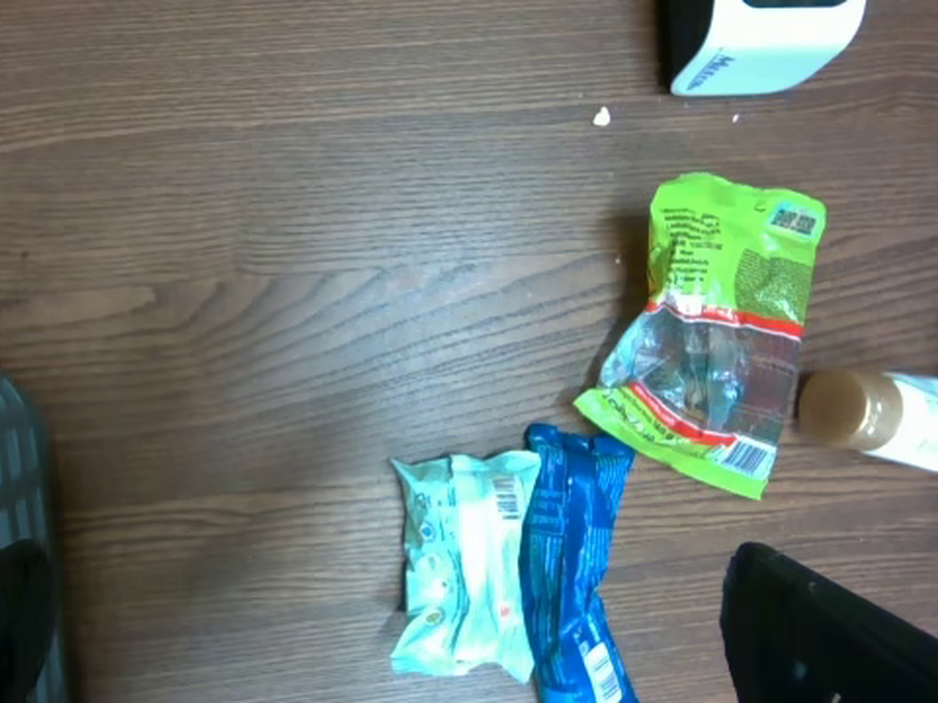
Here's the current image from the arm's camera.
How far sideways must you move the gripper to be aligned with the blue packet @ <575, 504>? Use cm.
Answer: right 11.0
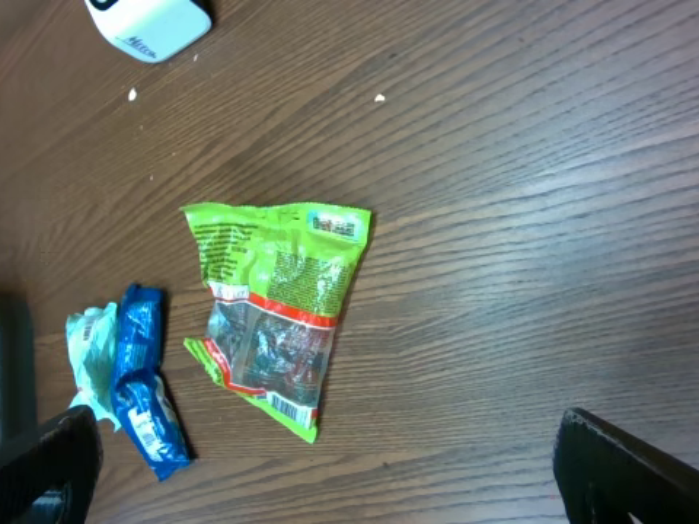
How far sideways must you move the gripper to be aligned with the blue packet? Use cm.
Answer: left 17.3
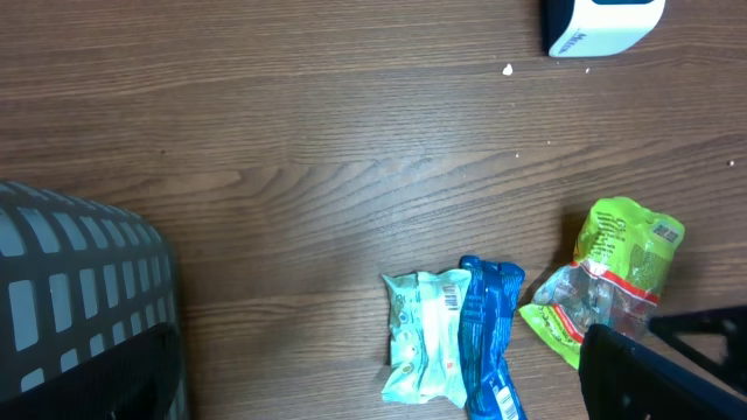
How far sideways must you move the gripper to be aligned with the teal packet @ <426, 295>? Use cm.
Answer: right 4.7
